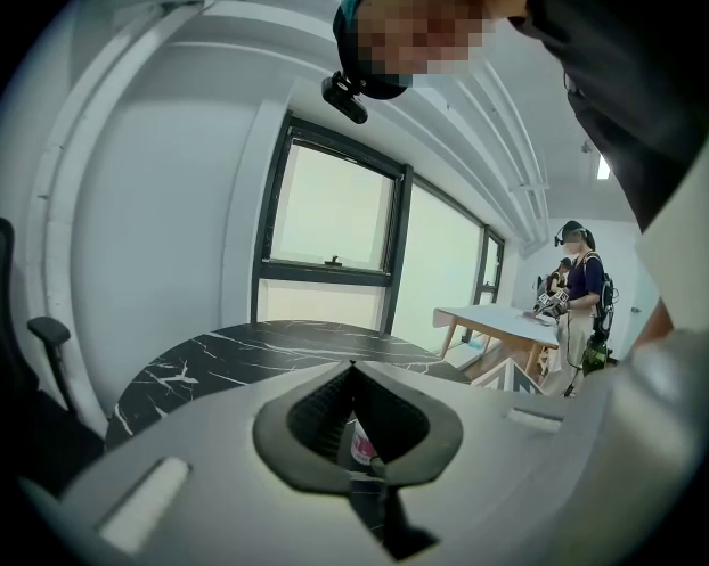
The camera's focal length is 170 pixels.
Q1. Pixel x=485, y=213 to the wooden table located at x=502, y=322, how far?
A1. roughly 1.41 m

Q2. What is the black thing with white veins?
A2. A marble-patterned round tabletop

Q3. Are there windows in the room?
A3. Yes, there are dark-framed windows along the wall.

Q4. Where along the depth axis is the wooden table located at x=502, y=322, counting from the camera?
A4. roughly 0.92 m

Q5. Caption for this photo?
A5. A gripper's fisheye view of a white room where people wearing head-mounted gear work near tables.

